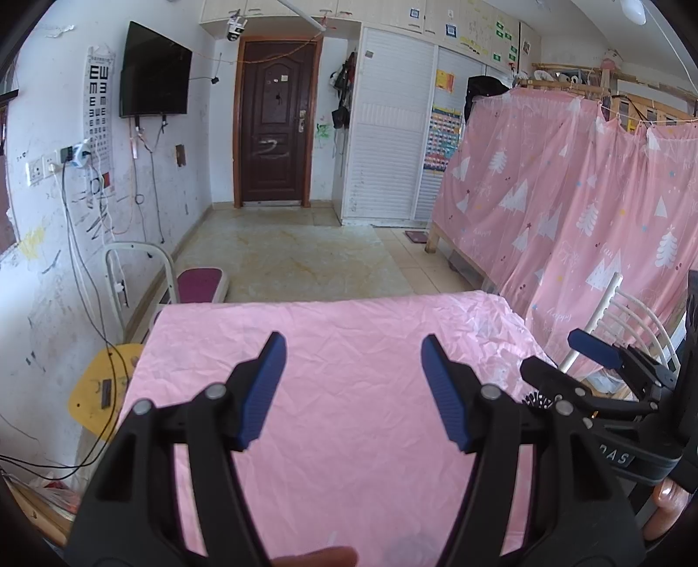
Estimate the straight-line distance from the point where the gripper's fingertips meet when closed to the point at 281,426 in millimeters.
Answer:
163

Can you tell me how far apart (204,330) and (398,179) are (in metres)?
2.531

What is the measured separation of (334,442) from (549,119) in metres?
1.830

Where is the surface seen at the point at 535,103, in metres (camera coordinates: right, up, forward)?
(1.160, 1.098, 1.145)

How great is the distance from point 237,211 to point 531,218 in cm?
279.0

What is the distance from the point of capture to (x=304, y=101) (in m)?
2.456

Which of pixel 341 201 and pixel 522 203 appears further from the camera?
pixel 341 201

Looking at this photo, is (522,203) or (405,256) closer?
(522,203)

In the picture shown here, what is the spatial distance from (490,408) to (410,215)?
2.854 meters

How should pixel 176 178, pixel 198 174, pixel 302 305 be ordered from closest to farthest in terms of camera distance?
pixel 302 305 < pixel 176 178 < pixel 198 174

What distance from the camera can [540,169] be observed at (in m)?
1.206

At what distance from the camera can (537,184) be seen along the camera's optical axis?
48.64 inches

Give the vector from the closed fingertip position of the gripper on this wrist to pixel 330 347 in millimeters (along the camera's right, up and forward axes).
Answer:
(-28, -55, 197)

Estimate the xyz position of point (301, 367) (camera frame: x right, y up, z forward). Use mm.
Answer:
(-60, -106, 295)

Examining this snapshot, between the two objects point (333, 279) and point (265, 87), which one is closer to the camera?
point (333, 279)

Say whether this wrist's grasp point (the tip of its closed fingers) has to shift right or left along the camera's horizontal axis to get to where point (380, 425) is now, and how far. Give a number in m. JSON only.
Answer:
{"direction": "right", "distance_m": 0.028}

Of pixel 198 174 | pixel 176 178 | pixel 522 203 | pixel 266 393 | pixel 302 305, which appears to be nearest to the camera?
pixel 266 393

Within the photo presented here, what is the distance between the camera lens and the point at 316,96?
2.408 m

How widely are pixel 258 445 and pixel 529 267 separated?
1.526m

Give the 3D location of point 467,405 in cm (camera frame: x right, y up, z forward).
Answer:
(3.6, -4.1, 7.2)

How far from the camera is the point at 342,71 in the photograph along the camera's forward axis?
187.8 cm

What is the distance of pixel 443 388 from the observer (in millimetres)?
89

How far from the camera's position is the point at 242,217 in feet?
8.590

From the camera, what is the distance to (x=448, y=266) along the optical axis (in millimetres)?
2174

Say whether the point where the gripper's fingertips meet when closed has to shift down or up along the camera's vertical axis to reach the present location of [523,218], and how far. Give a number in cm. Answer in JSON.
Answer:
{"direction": "up", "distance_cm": 37.2}

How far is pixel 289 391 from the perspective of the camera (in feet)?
0.866

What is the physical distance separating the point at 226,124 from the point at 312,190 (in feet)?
4.254
